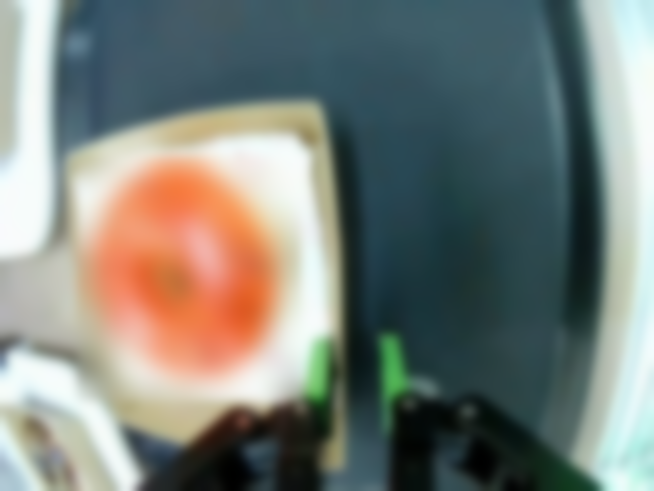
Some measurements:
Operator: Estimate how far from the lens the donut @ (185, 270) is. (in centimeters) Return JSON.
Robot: {"result_cm": 13.5}
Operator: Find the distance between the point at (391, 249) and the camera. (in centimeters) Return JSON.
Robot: {"result_cm": 15.4}
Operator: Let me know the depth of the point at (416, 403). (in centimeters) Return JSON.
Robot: {"result_cm": 10.1}
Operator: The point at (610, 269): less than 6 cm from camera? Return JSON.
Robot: {"result": false}
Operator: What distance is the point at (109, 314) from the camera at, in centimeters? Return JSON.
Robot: {"result_cm": 14.1}
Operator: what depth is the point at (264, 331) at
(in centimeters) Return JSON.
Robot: {"result_cm": 13.7}
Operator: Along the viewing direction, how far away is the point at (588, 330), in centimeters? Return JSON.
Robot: {"result_cm": 13.7}
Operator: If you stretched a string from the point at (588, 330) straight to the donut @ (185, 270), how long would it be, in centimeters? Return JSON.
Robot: {"result_cm": 17.6}
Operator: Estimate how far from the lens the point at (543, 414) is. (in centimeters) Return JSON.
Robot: {"result_cm": 15.3}
